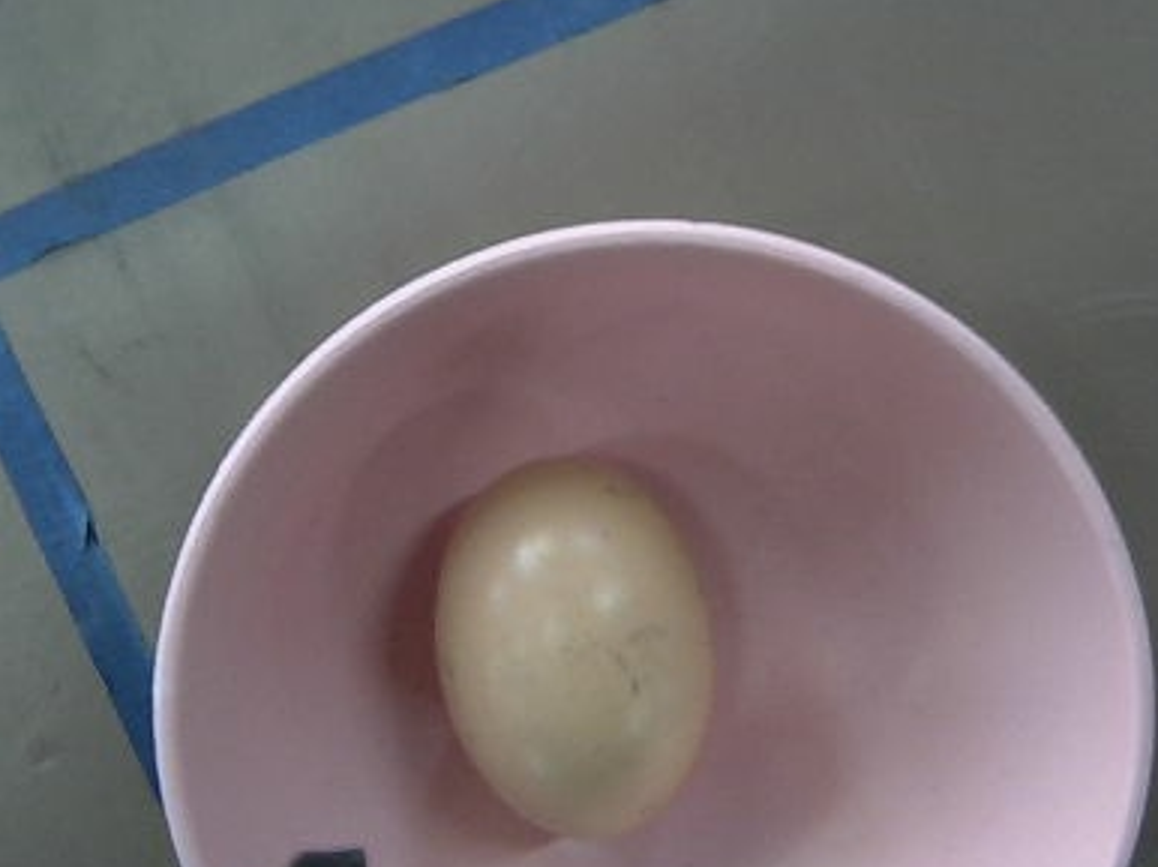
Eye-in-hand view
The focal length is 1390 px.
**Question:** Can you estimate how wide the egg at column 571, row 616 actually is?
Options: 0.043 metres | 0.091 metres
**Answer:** 0.043 metres

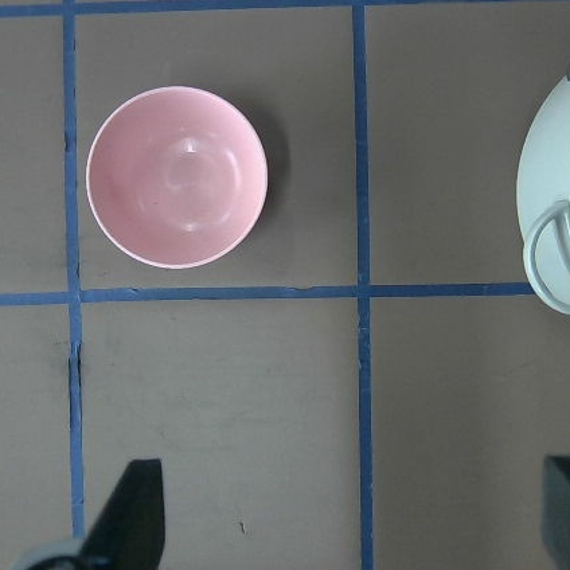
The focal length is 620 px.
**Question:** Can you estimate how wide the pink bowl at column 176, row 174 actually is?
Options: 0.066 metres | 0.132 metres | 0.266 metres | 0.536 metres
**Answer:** 0.132 metres

